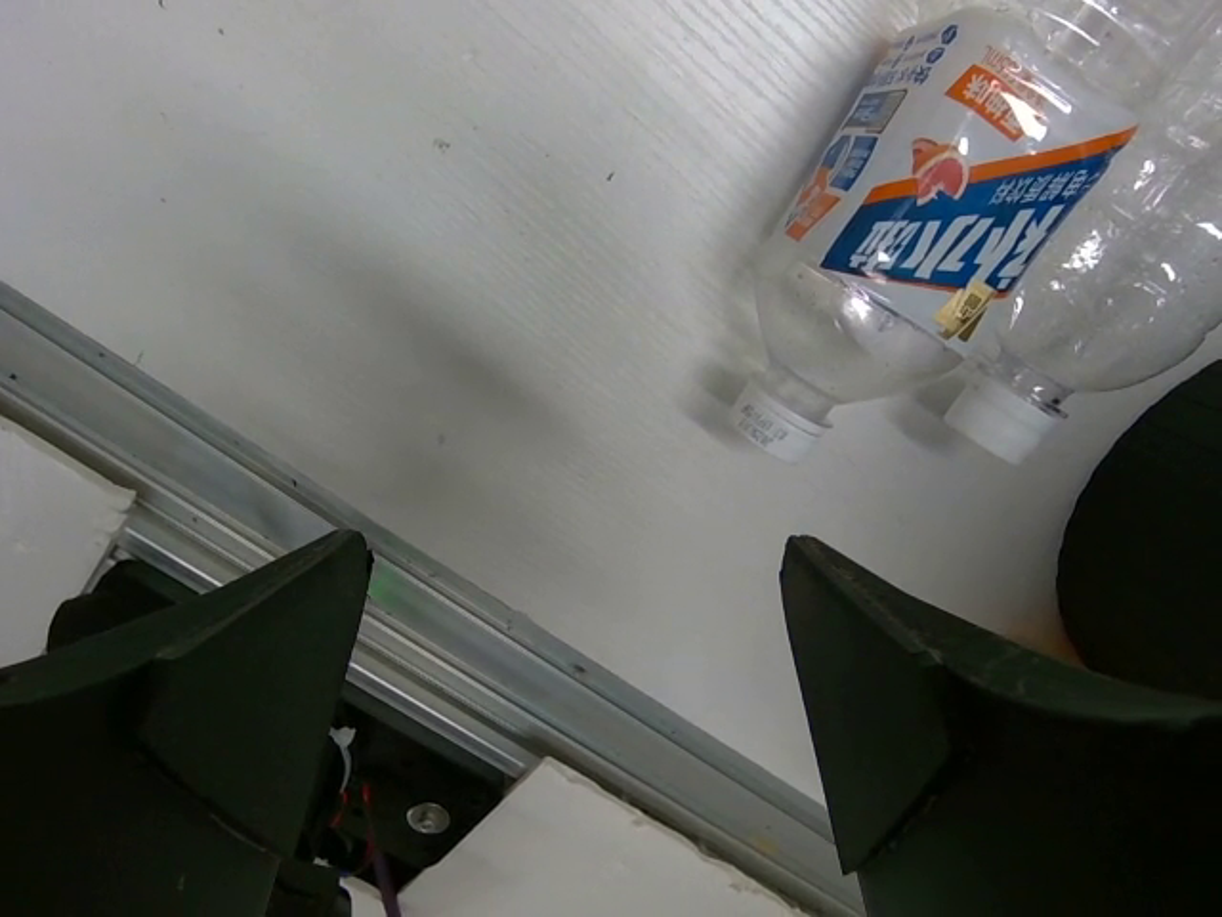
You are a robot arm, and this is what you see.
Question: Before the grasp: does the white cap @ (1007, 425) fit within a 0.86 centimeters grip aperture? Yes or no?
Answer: No

